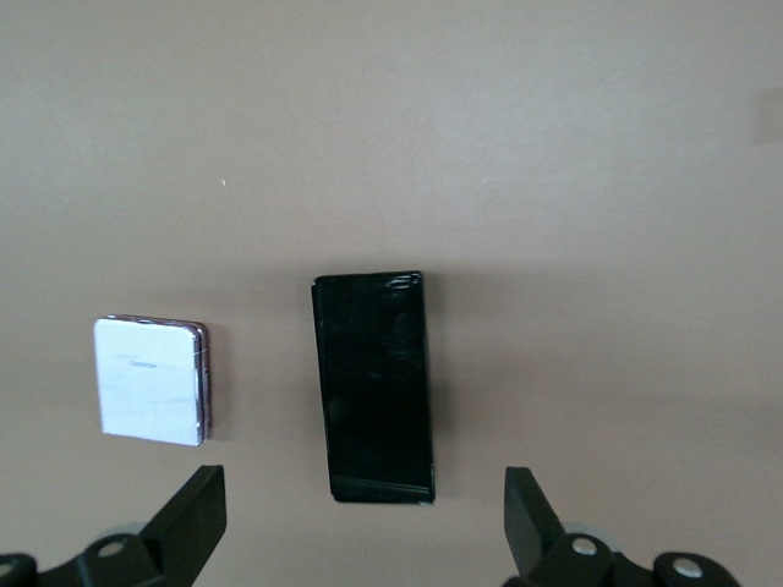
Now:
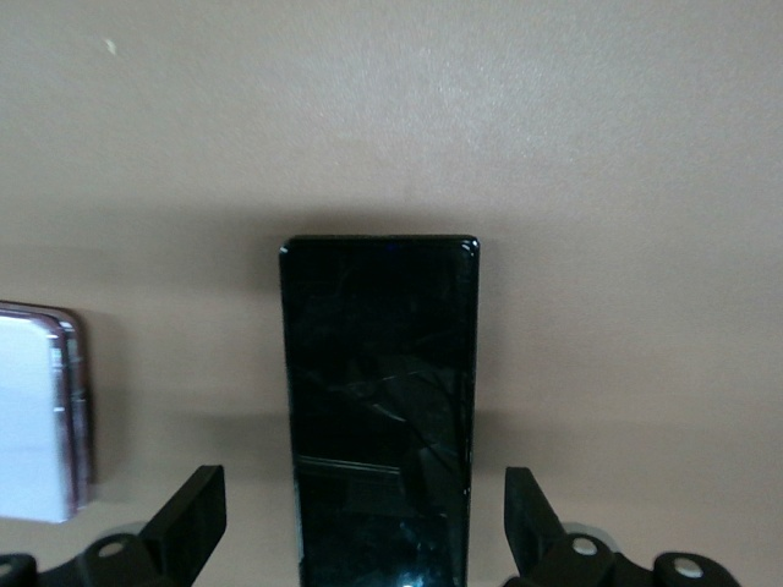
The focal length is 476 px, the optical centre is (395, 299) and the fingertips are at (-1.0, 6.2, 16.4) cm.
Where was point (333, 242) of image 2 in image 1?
[339, 278]
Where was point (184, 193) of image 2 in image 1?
[260, 255]
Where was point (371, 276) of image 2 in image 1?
[361, 296]
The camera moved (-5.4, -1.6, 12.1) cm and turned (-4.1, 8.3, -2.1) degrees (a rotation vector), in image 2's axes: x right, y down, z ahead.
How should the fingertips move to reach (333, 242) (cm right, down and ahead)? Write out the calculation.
Match in image 1: (339, 278)
Lens distortion: small
With the camera's turn undone = (339, 278) rotated by (4.1, -8.3, 2.1) degrees = (268, 239)
Parallax in x = 268 - 333 = -65 px
Pixels from centre = 268 - 395 = -127 px
Depth = (focal length × move right - pixels from centre × move ahead) / parallax = (476 × (-5.4) - (-127) × 12.1) / (-65) = (-2570.4 - (-1536.7)) / (-65) = -1033.7 / (-65) = 15.9 cm
Right of the camera = (x - centre x) × depth / focal length = (333 - 395) × 15.9 / 476 = -2.1 cm
Down from the camera = (y - centre y) × depth / focal length = (242 - 299) × 15.9 / 476 = -1.9 cm
Offset = (right, down, depth) - fingertips = (-2.1, -1.9, 15.9) - (-1.0, 6.2, 16.4) = (-1.1, -8.1, -0.5) cm
Is that point where the fingertips would close? no
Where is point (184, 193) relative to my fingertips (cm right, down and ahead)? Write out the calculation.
Match in image 1: (260, 255)
Lens distortion: small, but the point shifts too little to triangulate reliably
Depth ≈ 16.9 cm
Right of the camera = (x - centre x) × depth / focal length = (184 - 395) × 16.9 / 476 = -7.5 cm
Down from the camera = (y - centre y) × depth / focal length = (193 - 299) × 16.9 / 476 = -3.8 cm
Offset = (right, down, depth) - fingertips = (-7.5, -3.8, 16.9) - (-1.0, 6.2, 16.4) = (-6.5, -10.0, 0.5) cm
Is that point where the fingertips would close? no
